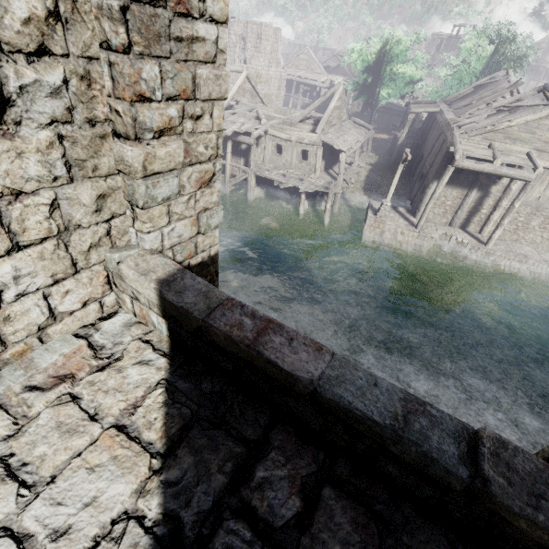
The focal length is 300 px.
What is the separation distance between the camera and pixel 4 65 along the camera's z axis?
2.01m

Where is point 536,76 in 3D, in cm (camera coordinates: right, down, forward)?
(5032, -3811, 5745)

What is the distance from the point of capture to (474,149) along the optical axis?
1858cm

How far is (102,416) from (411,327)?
14932 millimetres

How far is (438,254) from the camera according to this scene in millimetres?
20939

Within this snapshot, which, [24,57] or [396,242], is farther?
[396,242]

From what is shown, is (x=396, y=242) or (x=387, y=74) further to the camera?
(x=387, y=74)

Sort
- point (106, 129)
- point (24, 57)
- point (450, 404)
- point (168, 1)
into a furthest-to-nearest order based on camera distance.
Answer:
point (450, 404) > point (106, 129) > point (168, 1) > point (24, 57)

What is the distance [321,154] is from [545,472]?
24.4m

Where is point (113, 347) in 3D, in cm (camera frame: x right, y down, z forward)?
(-182, 82, 332)

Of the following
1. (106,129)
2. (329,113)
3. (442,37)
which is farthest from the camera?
(442,37)

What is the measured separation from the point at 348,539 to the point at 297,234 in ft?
66.2

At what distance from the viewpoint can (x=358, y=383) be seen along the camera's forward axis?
2.52m

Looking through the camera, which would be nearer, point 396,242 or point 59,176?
point 59,176

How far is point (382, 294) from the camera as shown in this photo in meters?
17.0

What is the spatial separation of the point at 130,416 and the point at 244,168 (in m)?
24.4

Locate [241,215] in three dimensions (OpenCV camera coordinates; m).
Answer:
(-2.66, -4.70, 23.56)

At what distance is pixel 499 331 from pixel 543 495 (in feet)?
54.8

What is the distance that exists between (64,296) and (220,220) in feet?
7.10

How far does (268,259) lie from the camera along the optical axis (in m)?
18.8

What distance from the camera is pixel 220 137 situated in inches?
144

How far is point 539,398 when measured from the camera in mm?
12081

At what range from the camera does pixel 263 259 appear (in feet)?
61.5
